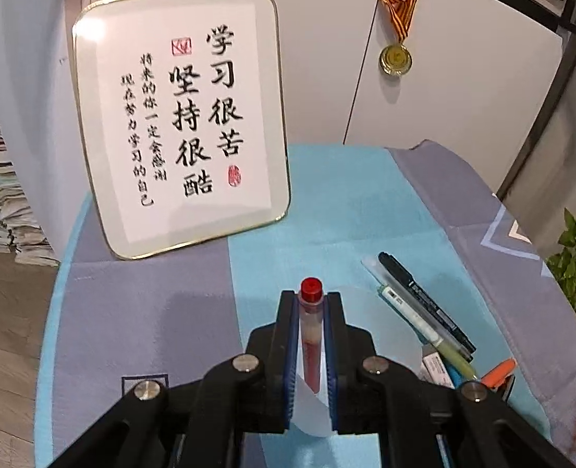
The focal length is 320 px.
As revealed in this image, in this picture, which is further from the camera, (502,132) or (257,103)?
(502,132)

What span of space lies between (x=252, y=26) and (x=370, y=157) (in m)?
0.270

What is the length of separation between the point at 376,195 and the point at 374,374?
1.131 feet

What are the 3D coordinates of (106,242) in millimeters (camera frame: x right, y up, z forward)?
(-173, -10, 269)

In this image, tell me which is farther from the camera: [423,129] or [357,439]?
[423,129]

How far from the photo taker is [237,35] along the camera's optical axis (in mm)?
253

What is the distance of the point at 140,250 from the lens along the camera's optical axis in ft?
0.935

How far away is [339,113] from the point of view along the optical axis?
62.0cm

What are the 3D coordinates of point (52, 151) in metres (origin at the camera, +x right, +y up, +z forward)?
(-0.497, 0.162, 0.520)

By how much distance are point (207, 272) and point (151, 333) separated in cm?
7.8

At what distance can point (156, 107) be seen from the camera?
0.816 ft

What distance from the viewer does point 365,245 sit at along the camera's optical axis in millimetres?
335

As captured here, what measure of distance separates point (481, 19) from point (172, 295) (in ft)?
2.373

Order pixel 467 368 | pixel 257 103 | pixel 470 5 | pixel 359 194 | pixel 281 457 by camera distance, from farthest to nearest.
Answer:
1. pixel 470 5
2. pixel 359 194
3. pixel 257 103
4. pixel 467 368
5. pixel 281 457

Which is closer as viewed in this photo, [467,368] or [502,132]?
[467,368]

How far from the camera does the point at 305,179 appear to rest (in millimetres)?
401

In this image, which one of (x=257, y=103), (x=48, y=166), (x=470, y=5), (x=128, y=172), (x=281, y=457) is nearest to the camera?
(x=281, y=457)

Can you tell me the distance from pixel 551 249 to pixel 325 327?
3.239 feet

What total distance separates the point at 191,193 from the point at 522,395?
375 millimetres

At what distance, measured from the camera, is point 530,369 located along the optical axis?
0.772 ft

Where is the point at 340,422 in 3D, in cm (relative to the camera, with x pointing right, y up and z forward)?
(1.2, -4.7, 6.9)

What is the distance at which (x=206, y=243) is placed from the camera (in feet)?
1.030

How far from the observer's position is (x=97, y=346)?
0.222 meters
